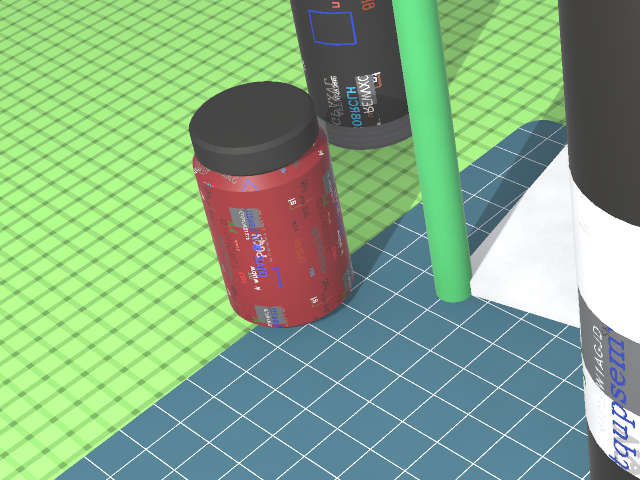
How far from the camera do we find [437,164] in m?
0.590

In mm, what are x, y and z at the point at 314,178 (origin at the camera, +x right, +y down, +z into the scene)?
(-2, -27, 598)

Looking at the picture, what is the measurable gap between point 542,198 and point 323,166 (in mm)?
132

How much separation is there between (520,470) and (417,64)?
0.558 feet

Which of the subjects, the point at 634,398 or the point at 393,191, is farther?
the point at 393,191

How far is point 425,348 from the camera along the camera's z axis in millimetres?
617

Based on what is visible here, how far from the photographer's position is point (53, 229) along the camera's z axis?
74.2 centimetres

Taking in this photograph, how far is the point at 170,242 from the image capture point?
0.715 metres

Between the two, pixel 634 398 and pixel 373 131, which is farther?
pixel 373 131

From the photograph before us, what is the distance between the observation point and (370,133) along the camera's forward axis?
0.745 metres

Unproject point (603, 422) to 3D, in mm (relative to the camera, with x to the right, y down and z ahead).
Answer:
(101, 65, 489)

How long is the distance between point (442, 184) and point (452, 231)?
0.088 ft

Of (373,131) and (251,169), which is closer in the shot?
(251,169)

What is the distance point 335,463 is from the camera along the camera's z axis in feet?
1.873

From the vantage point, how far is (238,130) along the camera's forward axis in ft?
1.936

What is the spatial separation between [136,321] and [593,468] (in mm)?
249

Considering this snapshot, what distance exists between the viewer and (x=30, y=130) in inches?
32.63

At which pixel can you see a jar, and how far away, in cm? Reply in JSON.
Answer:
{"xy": [271, 203], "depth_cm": 59.2}
